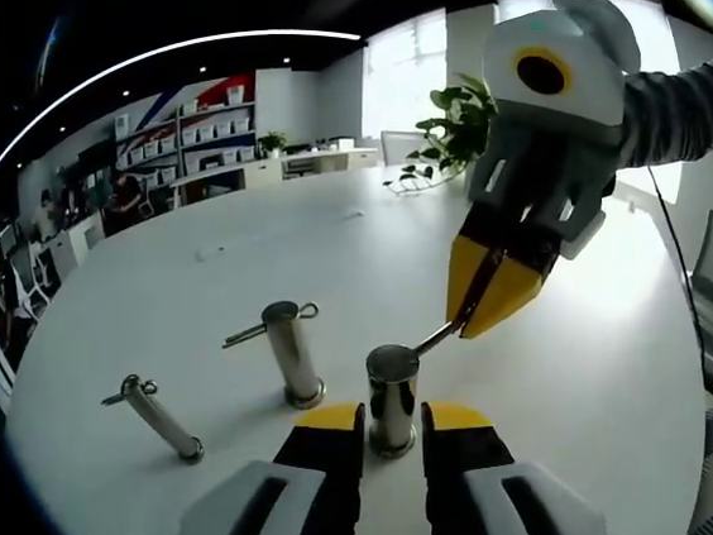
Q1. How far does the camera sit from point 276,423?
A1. 0.134 m.

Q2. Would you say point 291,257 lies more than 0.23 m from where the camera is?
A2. Yes.

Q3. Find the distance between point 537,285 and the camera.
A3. 0.101 m.

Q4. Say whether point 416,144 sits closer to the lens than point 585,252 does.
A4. No.

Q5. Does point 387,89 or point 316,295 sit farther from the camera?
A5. Point 387,89.

